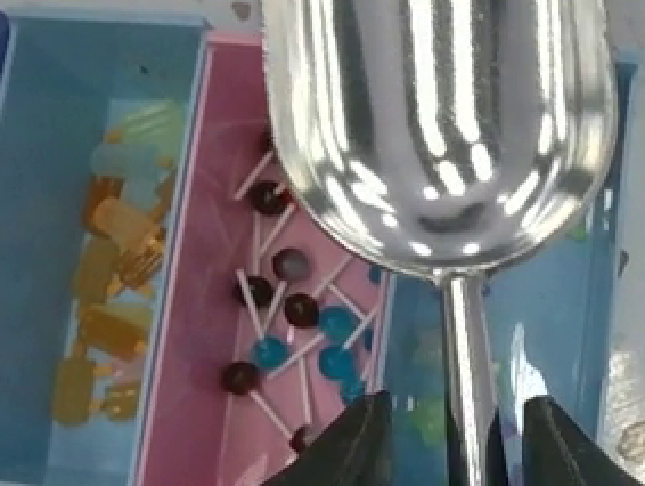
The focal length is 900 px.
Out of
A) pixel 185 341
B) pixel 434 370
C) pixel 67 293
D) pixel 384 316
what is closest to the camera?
pixel 384 316

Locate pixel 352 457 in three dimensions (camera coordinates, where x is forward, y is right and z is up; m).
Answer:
(0.112, 0.004, -0.027)

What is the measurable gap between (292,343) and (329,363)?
20 mm

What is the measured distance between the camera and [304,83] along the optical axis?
0.152 m

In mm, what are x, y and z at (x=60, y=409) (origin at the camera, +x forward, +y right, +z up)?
(377, -104, -68)

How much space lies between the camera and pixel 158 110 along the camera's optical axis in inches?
15.70

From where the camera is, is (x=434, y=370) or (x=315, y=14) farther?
(x=434, y=370)

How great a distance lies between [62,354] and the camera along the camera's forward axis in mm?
383

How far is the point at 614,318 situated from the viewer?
316 millimetres

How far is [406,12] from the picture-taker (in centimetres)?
15.1

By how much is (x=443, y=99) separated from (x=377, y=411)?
0.052 meters

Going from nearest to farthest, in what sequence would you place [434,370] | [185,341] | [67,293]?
[185,341] < [434,370] < [67,293]

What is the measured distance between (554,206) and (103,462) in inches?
10.77

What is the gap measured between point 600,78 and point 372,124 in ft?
0.130

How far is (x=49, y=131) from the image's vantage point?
0.368 metres

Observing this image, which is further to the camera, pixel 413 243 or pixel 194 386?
pixel 194 386

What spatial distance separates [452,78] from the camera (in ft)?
0.487

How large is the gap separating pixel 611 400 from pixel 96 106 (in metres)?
0.244

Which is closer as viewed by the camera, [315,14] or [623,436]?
[315,14]

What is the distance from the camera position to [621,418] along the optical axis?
0.335m

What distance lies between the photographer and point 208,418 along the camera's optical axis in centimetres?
34.5

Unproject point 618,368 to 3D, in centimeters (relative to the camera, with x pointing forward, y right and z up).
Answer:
(33.9, 11.6, -4.9)

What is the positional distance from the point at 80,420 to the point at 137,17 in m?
0.160
